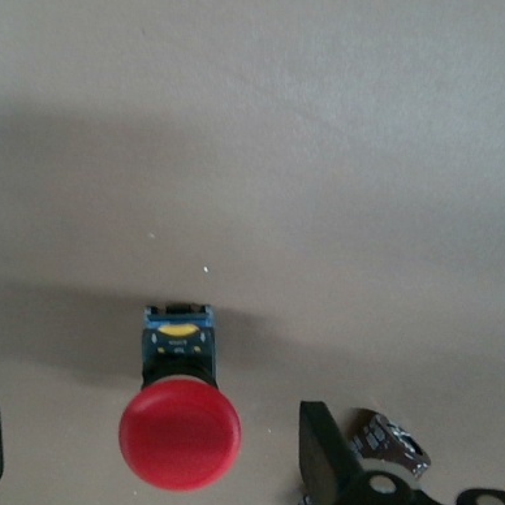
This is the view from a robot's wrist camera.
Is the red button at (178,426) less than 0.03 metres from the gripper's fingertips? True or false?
True
